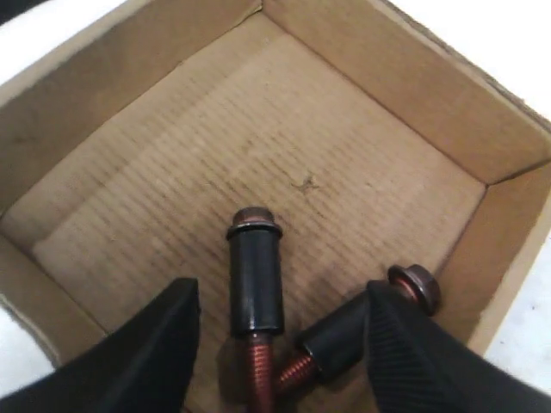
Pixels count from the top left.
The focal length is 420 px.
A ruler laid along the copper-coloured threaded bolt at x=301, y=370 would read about 14 millimeters.
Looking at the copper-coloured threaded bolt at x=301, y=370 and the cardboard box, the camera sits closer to the copper-coloured threaded bolt.
